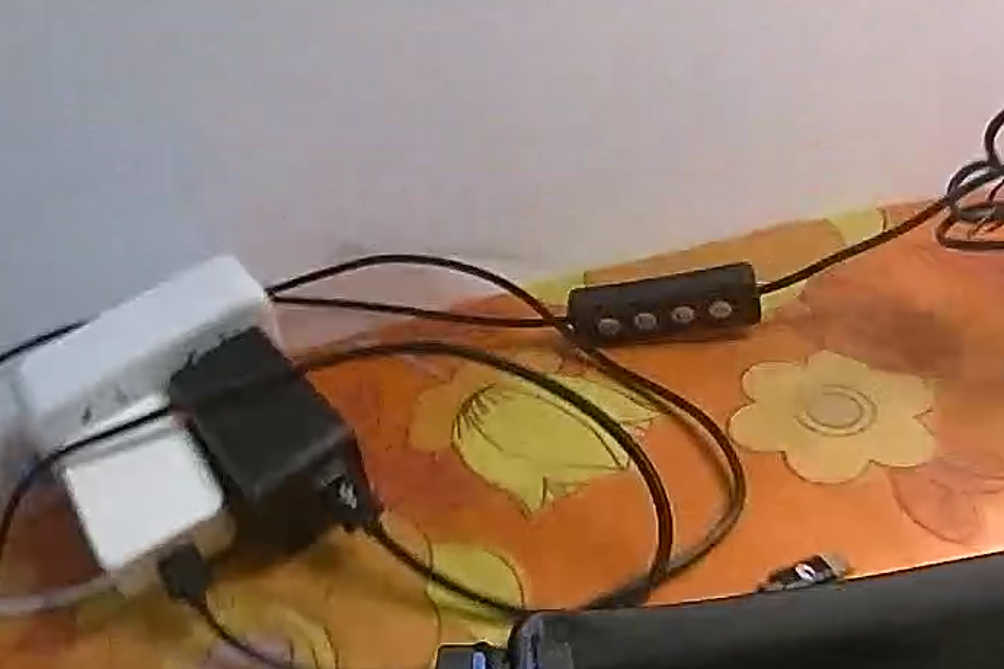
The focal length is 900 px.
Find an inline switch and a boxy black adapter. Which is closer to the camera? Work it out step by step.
Inline switch: at (665, 310), depth ≈ 30.8 cm
Boxy black adapter: at (271, 432), depth ≈ 26.8 cm
Compare the depths: 26.8 < 30.8
Answer: boxy black adapter
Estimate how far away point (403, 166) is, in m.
0.329
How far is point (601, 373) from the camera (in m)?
0.315
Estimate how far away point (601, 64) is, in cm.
31.2
